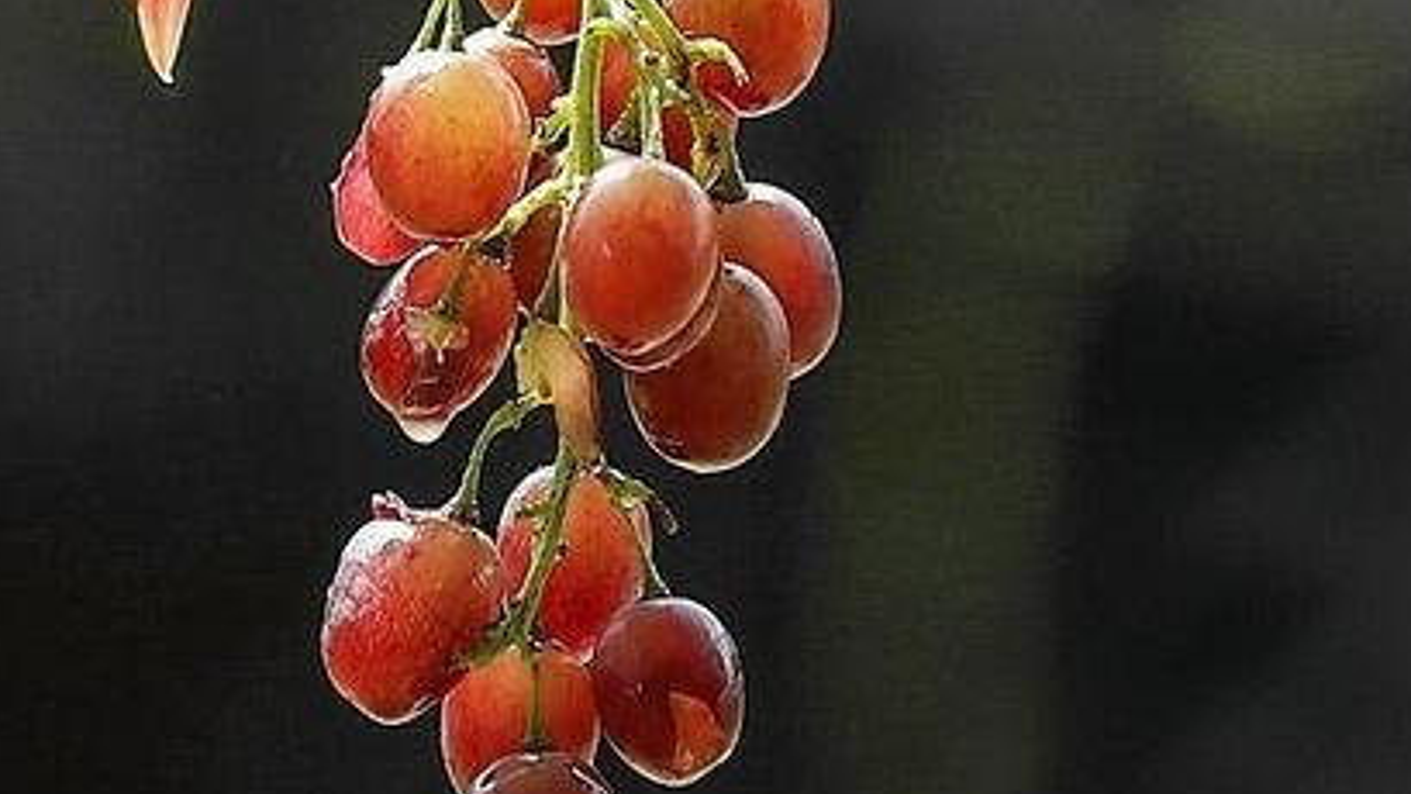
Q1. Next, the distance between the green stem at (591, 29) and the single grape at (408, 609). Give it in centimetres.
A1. 7.1

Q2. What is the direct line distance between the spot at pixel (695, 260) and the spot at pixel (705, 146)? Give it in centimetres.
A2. 4.0

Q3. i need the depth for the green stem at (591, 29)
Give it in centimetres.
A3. 53.5

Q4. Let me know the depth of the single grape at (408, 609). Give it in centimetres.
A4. 54.2

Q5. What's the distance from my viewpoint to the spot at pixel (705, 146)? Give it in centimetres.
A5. 56.4

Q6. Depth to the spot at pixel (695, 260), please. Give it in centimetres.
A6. 52.5

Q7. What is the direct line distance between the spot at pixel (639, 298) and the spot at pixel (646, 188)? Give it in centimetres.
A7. 1.2

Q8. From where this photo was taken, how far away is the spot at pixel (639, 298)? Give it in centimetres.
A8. 52.2

